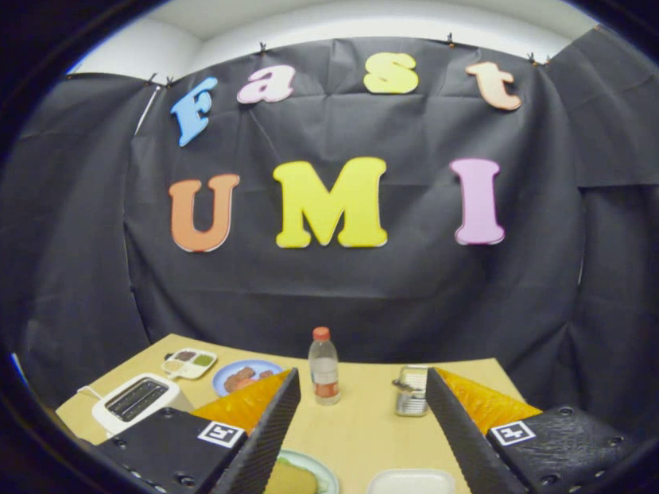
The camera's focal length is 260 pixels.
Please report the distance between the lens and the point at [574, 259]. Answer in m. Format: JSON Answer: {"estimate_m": 0.561}
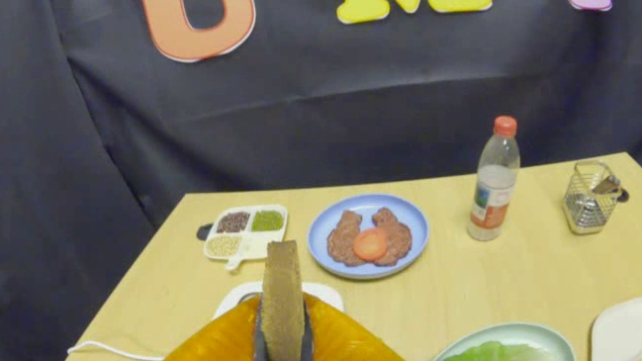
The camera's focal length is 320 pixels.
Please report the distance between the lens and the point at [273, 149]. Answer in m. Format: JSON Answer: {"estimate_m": 0.810}
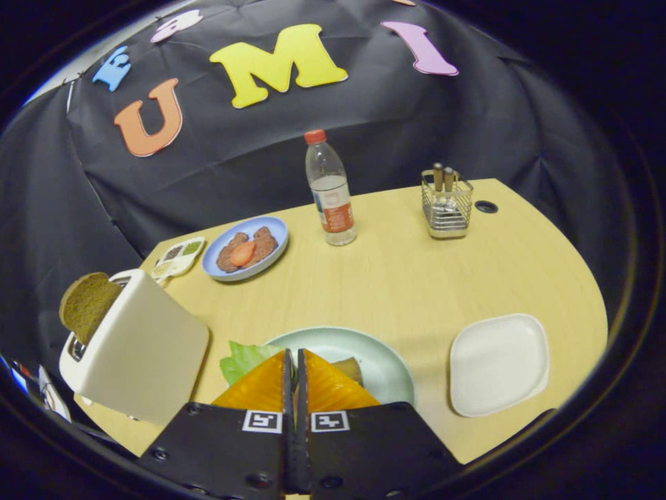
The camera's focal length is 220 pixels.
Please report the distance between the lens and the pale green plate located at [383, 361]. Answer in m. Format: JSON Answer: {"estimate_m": 0.213}
